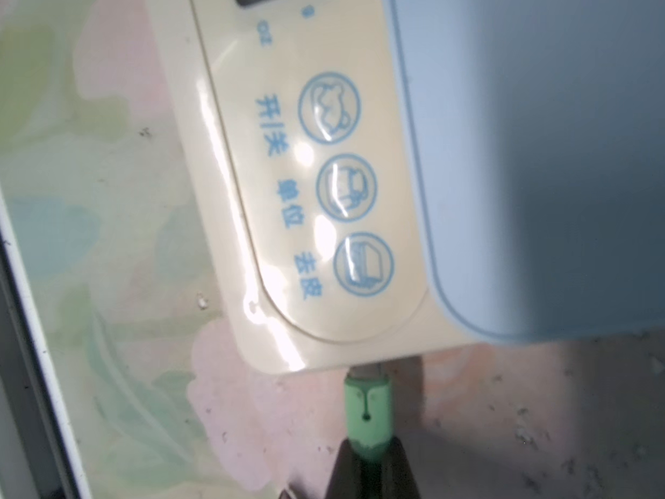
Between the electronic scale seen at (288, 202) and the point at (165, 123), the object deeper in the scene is the point at (165, 123).
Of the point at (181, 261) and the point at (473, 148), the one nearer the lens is the point at (473, 148).
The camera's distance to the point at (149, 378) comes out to 4 in.
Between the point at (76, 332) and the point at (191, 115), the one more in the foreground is the point at (191, 115).
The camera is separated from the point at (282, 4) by 3 in.
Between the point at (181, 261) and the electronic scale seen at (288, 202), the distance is 2 in.
